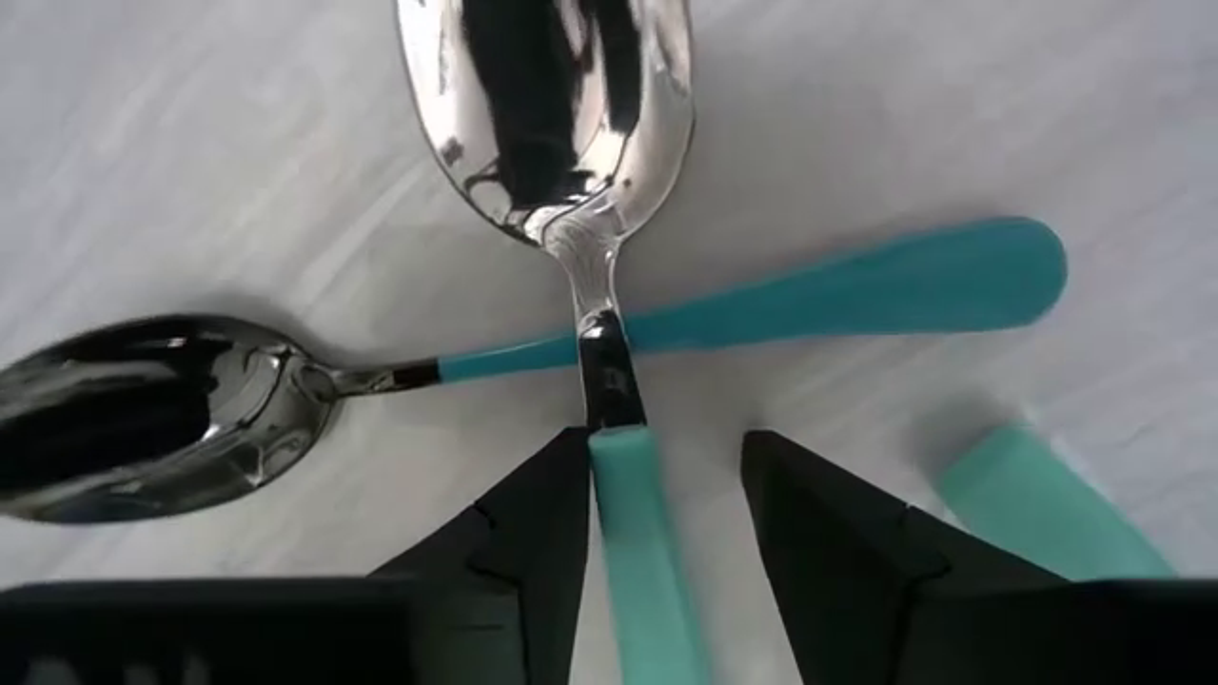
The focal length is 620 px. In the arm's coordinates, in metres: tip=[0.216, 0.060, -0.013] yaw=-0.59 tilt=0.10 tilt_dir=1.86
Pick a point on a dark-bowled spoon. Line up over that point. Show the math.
Dark-bowled spoon: at (172, 411)
Spot straight below the gripper: (672, 456)
Error right in the image ≈ -0.085 m
Error up in the image ≈ 0.010 m
Image right, in the arm's axes = (cos(yaw), sin(yaw)) = (cos(-0.59), sin(-0.59)) = (0.831, -0.556)
Image up, in the arm's axes = (-sin(yaw), cos(yaw)) = (0.556, 0.831)
Move = error right × image right + error up × image up = -0.085 × (0.831, -0.556) + 0.010 × (0.556, 0.831) = (-0.065, 0.056) m
Target = tip + move = (0.216, 0.060) + (-0.065, 0.056) = (0.151, 0.116) m
Distance to move = √((-0.065)² + 0.056²) = 0.086 m
Lined up already (within 0.02 m)? 0.086 ≥ 0.02, so no
